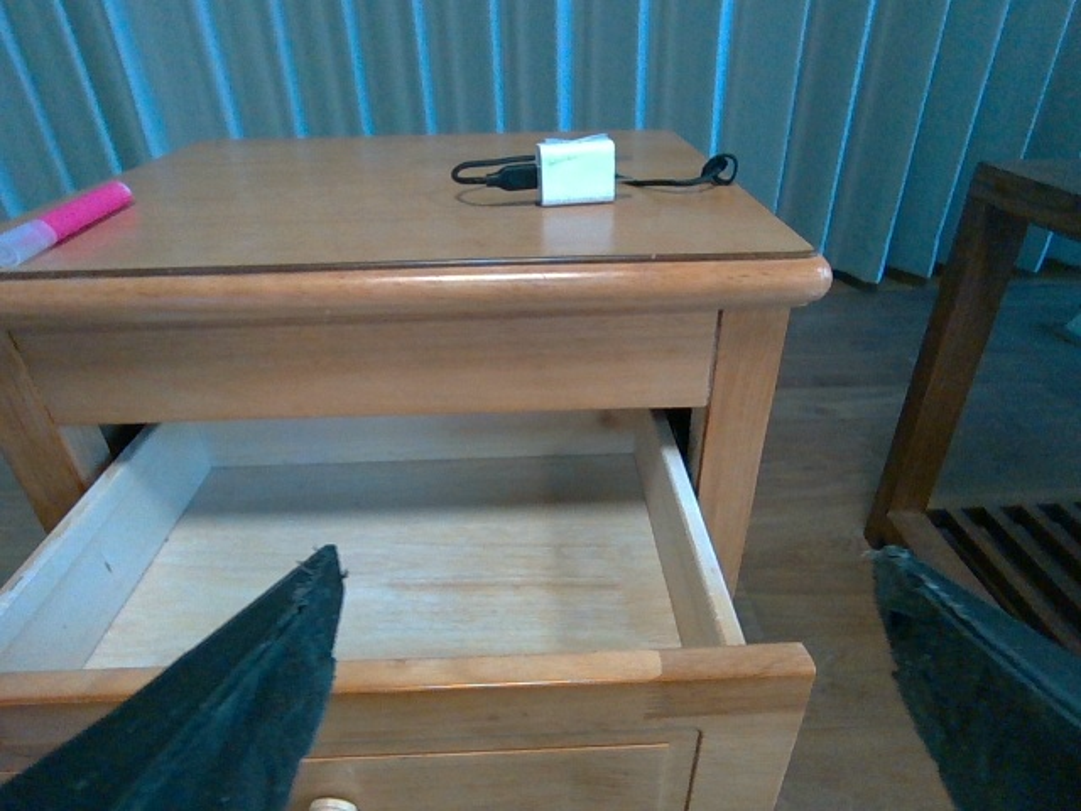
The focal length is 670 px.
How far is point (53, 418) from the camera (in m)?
0.38
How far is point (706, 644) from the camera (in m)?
0.32
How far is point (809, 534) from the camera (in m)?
0.89
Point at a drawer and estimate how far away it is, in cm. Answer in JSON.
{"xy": [605, 624], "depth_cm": 38.9}
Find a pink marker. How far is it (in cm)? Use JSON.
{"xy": [103, 201], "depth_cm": 42.3}
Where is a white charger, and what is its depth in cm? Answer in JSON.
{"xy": [576, 169], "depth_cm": 42.1}
